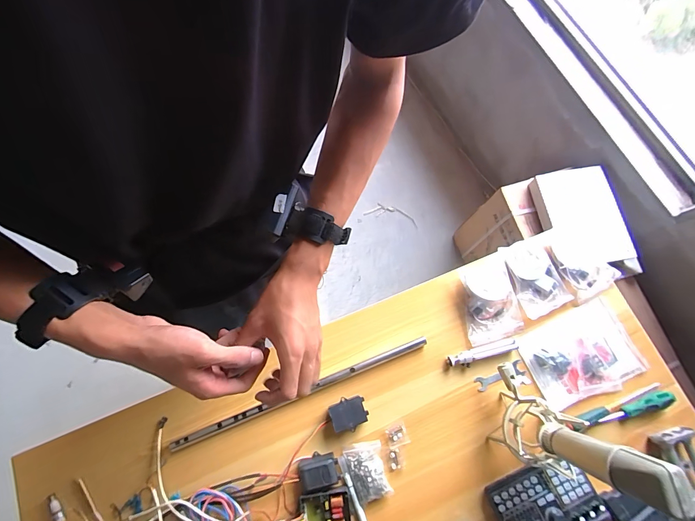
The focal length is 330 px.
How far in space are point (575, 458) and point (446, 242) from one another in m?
1.026

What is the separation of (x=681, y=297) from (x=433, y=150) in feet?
3.309

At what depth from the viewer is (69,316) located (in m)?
0.282

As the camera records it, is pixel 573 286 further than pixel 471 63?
No

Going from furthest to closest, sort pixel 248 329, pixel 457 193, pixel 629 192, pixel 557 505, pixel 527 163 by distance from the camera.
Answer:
pixel 457 193 > pixel 527 163 > pixel 629 192 > pixel 557 505 > pixel 248 329

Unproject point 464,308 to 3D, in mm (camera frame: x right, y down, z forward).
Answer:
(237, 98, 665)

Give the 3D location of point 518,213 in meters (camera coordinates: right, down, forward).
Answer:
(0.530, -0.144, 1.020)

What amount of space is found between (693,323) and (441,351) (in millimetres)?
853

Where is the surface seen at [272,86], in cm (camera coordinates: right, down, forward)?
(-5.6, -12.9, 24.3)

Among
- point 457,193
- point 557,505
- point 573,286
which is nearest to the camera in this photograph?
point 557,505

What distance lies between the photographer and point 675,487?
0.323m

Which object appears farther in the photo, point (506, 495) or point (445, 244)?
point (445, 244)

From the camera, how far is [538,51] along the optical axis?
42.41 inches

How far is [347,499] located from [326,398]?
0.161m

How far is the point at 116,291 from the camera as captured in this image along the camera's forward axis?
1.046ft

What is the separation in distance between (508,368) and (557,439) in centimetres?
12.6

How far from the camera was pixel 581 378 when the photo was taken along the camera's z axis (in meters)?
0.615

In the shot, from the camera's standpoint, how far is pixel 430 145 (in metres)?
1.522

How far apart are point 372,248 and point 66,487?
1.105 m

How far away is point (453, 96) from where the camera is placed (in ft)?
4.916

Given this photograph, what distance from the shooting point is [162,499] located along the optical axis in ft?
1.769

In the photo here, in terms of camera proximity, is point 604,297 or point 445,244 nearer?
point 604,297

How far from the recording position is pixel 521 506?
55.1 centimetres
